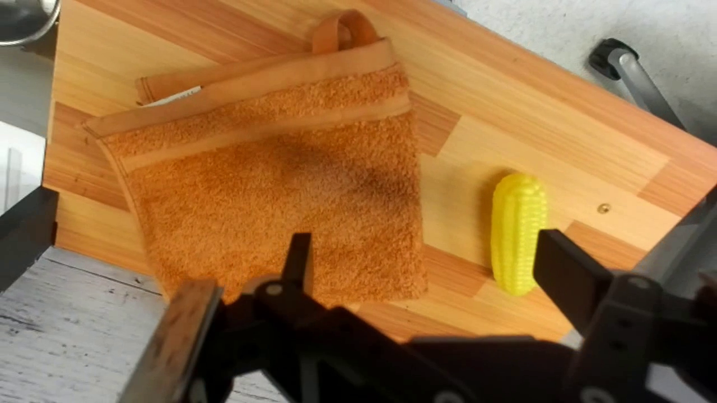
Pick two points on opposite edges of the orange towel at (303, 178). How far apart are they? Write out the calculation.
Actual size ≈ 18.0 cm
Endpoints: (142, 235), (415, 140)
Size in pixels = √((415 - 142)² + (235 - 140)²) = 289 px
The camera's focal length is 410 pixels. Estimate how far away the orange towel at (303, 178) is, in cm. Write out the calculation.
Depth = focal length · actual size / size in pixels = 410 · 18.0 / 289 = 25.5 cm
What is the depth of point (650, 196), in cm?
28.3
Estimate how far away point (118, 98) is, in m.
0.243
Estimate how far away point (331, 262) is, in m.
0.273
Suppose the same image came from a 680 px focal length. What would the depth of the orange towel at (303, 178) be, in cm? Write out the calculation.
Depth = focal length · actual size / size in pixels = 680 · 18.0 / 289 = 42.4 cm
